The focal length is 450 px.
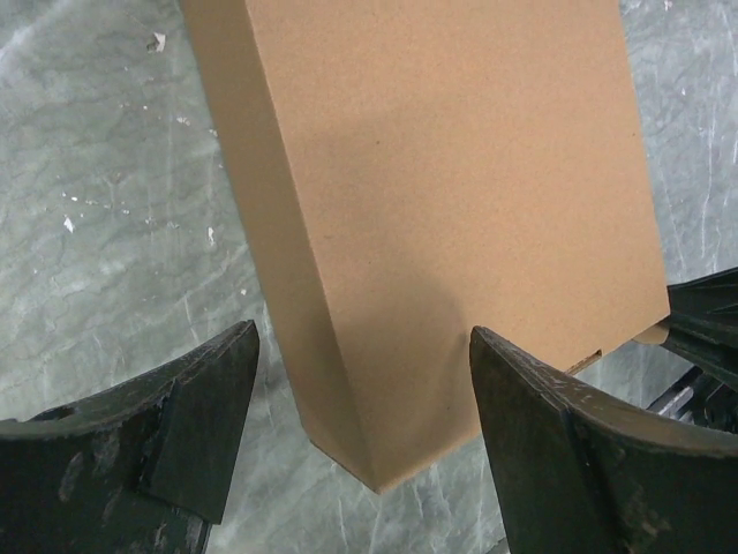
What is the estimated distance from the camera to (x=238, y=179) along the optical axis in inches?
6.74

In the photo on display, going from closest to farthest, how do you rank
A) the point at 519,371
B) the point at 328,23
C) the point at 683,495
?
the point at 683,495 < the point at 519,371 < the point at 328,23

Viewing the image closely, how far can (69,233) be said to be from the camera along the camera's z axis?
0.502 ft

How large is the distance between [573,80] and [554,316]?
10.0 cm

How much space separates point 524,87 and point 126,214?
6.18 inches

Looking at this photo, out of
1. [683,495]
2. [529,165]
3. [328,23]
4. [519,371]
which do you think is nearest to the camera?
[683,495]

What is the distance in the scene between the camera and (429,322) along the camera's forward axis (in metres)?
0.151

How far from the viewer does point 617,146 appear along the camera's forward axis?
0.204 metres

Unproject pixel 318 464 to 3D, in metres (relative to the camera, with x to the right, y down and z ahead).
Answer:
(-0.022, 0.081, 0.198)

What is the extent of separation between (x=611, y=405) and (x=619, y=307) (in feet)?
0.464

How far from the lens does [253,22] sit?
124 millimetres

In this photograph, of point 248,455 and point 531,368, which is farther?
point 248,455

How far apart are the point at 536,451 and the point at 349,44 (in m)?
0.124

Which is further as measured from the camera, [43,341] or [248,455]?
[248,455]

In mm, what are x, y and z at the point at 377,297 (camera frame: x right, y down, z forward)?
(3, 5, 142)

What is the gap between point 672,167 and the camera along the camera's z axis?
0.348 metres

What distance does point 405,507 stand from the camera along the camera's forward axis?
0.725ft

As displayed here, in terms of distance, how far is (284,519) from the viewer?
190 mm

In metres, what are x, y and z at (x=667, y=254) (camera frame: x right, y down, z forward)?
(0.229, -0.020, 0.343)

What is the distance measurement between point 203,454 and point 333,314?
2.01 inches

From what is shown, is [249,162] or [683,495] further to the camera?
[249,162]

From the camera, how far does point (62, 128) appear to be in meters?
0.152

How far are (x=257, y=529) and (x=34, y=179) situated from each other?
15.5 cm
